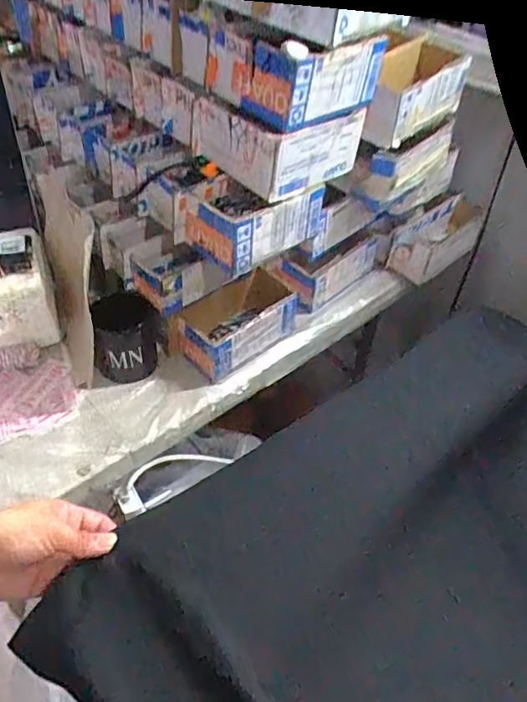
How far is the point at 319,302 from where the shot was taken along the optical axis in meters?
0.89

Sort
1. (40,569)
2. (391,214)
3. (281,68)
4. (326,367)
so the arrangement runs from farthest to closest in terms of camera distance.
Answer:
(326,367), (391,214), (281,68), (40,569)

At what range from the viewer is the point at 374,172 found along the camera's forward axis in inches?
30.34

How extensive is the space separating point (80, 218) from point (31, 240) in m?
0.08

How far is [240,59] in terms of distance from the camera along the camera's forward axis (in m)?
0.60

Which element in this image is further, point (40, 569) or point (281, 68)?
point (281, 68)

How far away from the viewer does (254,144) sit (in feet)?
2.15

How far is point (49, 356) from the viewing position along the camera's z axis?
814 mm

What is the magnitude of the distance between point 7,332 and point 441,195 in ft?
2.37

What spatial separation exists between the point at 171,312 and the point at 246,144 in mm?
242

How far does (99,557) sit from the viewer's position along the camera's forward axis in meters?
0.49

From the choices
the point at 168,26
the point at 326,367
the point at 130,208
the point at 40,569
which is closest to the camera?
the point at 40,569

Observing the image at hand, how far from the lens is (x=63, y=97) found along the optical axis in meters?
0.87

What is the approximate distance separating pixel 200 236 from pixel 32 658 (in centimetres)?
46.9

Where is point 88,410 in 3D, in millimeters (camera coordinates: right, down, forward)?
(-234, 80, 750)

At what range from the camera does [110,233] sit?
79.0cm

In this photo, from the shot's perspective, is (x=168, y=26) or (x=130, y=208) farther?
(x=130, y=208)

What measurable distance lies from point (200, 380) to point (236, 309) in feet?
0.46

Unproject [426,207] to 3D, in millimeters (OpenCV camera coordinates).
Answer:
(275, -243, 949)

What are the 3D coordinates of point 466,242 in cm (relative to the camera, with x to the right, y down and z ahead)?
(34.9, -18.6, 96.4)

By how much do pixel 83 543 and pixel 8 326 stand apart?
40.6cm

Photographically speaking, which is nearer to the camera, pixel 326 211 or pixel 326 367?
pixel 326 211

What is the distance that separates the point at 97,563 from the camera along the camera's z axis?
1.598ft
